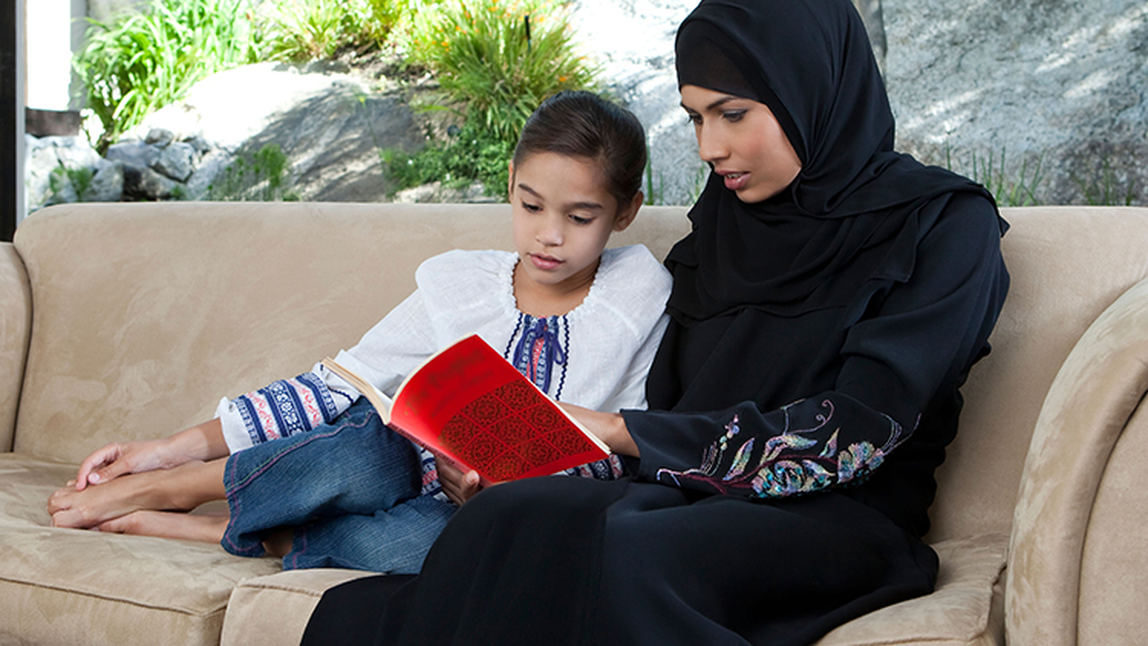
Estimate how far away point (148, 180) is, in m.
6.50
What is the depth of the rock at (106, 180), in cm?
625.0
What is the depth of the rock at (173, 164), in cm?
655.5
